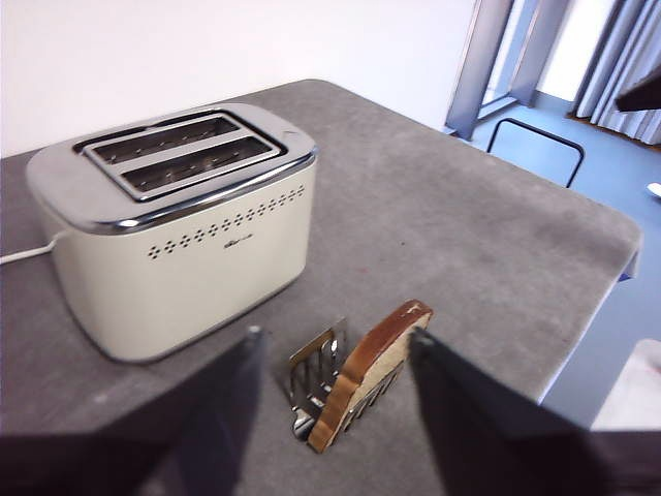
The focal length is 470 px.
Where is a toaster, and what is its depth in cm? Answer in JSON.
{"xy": [176, 243], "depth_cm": 38.6}
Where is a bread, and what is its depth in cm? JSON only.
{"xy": [371, 362], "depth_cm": 33.9}
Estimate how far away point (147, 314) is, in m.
0.41
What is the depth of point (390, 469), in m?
0.41
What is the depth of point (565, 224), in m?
0.76
